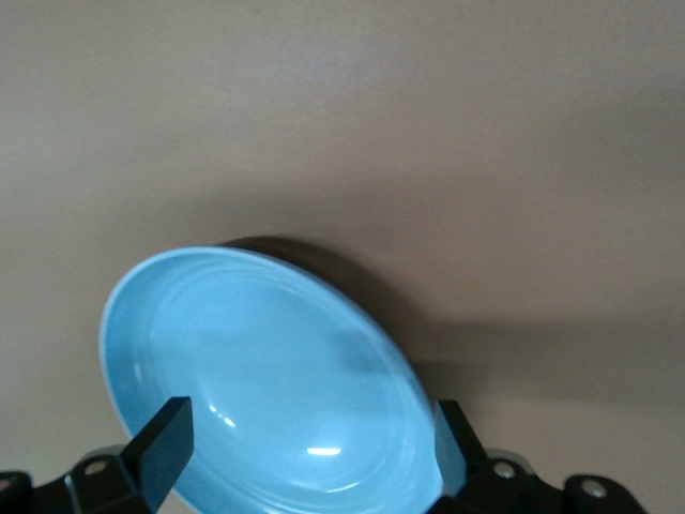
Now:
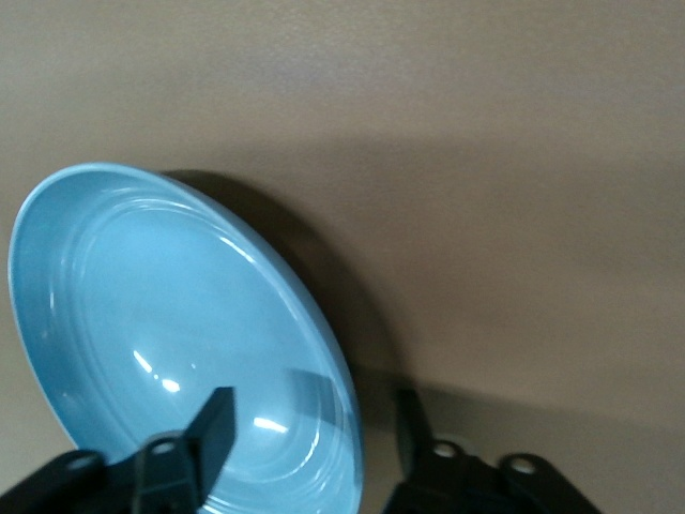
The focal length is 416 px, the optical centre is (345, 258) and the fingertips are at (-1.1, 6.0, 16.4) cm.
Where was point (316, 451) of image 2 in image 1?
[391, 449]
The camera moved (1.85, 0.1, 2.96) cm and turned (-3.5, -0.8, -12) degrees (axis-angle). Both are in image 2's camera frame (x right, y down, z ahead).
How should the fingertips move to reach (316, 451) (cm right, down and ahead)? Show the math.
Match in image 1: (391, 449)
Lens distortion: small
Corrected for the turn = (391, 449) rotated by (3.5, 0.8, 12) degrees = (358, 425)
Parallax in x = 358 − 316 = 42 px
Pixels from centre = 358 − 345 = 13 px
Depth = (focal length × move right − pixels from centre × move ahead) / parallax = (416 × 1.85 − 13 × 2.96) / 42 = (769.6 − 38.48) / 42 = 731.12 / 42 = 17.4 cm
Right of the camera = (x − centre x) × depth / focal length = (316 − 345) × 17.4 / 416 = -1.2 cm
Down from the camera = (y − centre y) × depth / focal length = (451 − 258) × 17.4 / 416 = 8.1 cm
Offset = (right, down, depth) − fingertips = (-1.2, 8.1, 17.4) − (-1.1, 6.0, 16.4) = (-0.1, 2.1, 1.0) cm
If I closed now, would that point be between the fingertips? no
